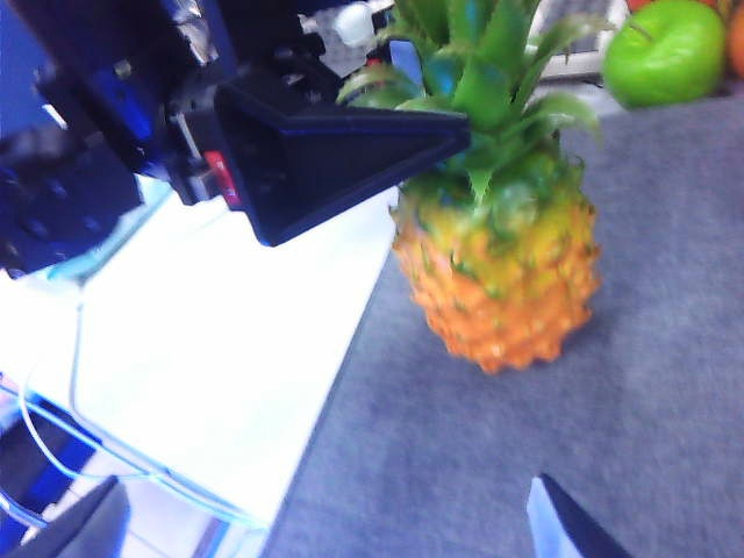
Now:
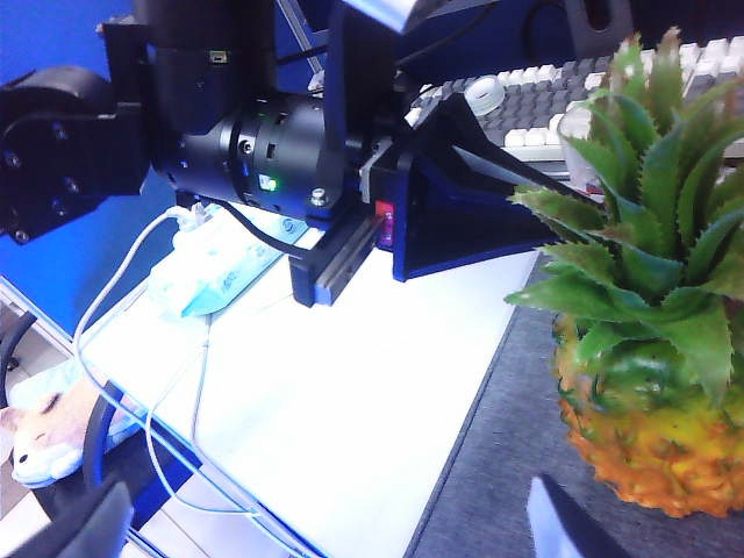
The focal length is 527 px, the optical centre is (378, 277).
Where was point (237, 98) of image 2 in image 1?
moved
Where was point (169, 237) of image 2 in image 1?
hidden
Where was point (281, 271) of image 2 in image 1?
[158, 223]
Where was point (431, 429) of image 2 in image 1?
[317, 357]
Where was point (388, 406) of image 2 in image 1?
[275, 341]
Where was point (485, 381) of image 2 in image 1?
[365, 304]
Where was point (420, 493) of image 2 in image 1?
[308, 418]
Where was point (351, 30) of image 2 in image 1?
moved
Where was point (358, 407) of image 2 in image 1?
[245, 347]
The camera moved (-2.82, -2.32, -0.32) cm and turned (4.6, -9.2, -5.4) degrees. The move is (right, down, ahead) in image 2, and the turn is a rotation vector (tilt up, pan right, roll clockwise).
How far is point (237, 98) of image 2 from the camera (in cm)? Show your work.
In image 1: it moved, so can't triangulate
Depth ≈ 23.3 cm
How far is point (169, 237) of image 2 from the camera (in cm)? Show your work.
In image 1: hidden, so can't triangulate
Depth ≈ 82.0 cm
